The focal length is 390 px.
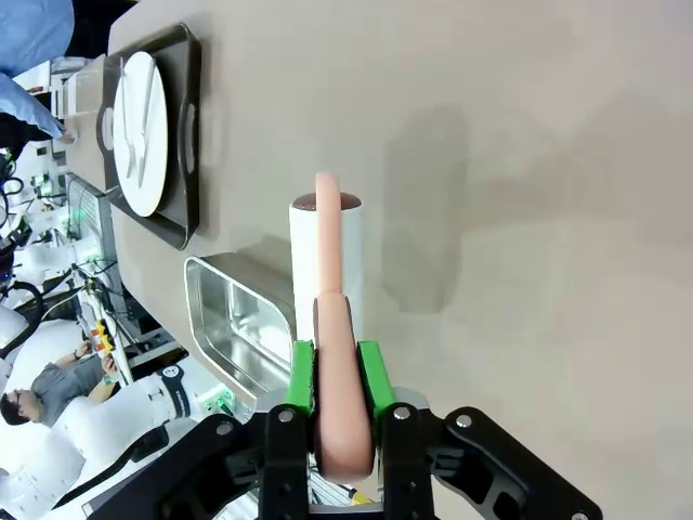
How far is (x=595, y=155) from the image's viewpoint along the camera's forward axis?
0.587ft

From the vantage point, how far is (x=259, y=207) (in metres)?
0.382

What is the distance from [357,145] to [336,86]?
0.052m

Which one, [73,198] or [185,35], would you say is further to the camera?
[73,198]

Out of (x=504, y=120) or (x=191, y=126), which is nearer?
(x=504, y=120)

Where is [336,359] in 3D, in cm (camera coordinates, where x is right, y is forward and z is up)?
(-0.4, 13.6, -3.3)

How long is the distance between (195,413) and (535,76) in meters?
0.881

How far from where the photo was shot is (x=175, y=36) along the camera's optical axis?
39.4 cm

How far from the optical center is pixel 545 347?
0.226 m

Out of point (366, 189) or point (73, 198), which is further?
point (73, 198)

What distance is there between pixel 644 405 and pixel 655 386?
0.016 meters

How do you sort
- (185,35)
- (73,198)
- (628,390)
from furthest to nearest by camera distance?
(73,198) > (185,35) > (628,390)

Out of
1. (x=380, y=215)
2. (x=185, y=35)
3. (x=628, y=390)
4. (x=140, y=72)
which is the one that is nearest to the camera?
(x=628, y=390)

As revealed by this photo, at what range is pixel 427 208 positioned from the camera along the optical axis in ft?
0.854

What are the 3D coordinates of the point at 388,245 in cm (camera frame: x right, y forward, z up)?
(2.9, 29.0, 1.6)

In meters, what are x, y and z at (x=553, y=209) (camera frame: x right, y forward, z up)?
(0.118, 0.203, 0.032)

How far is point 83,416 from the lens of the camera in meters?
0.619

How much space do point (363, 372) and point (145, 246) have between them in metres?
0.631

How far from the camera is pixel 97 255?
5.127 feet

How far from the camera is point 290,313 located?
313mm

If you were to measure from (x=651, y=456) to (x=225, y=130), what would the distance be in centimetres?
47.8

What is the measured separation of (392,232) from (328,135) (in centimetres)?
9.3

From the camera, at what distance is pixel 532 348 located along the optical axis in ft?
0.763
